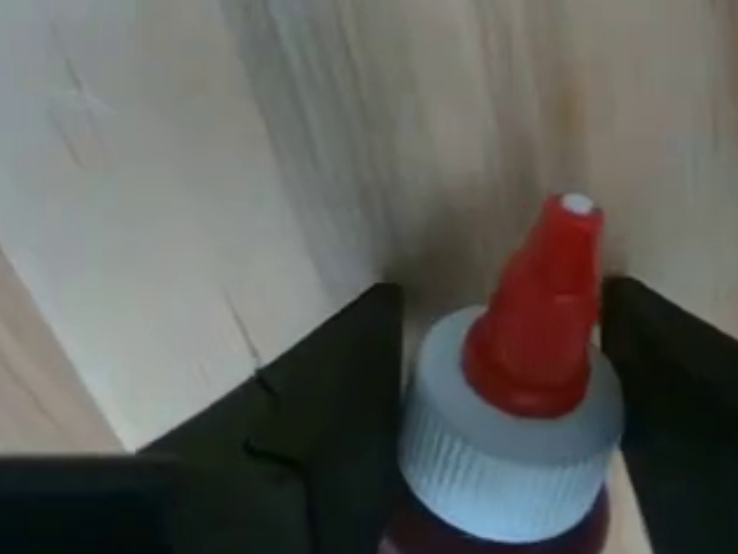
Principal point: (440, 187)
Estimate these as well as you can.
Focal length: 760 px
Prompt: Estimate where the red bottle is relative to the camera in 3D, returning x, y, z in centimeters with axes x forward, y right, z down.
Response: (8.6, 0.8, 2.9)

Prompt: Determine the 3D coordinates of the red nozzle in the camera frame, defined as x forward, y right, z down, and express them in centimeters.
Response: (8.6, 1.0, 1.9)

